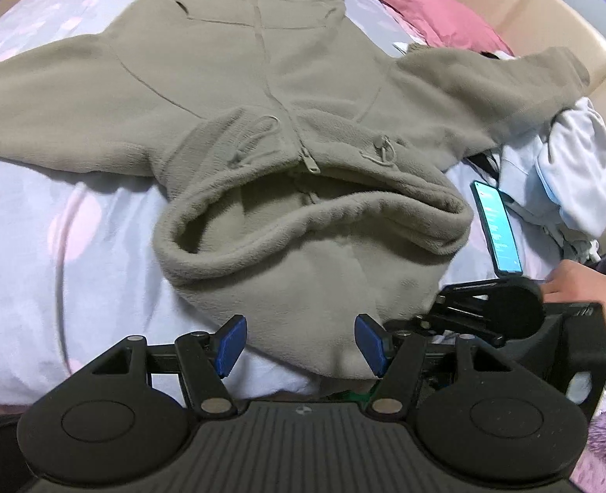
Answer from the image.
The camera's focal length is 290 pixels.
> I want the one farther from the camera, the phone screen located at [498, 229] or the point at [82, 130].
phone screen located at [498, 229]
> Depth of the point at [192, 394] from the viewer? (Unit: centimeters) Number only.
6.2
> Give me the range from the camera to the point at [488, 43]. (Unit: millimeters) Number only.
656
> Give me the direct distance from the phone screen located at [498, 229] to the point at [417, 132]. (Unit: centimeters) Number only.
18.1
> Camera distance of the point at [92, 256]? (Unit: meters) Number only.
0.184
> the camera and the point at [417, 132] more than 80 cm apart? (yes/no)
no
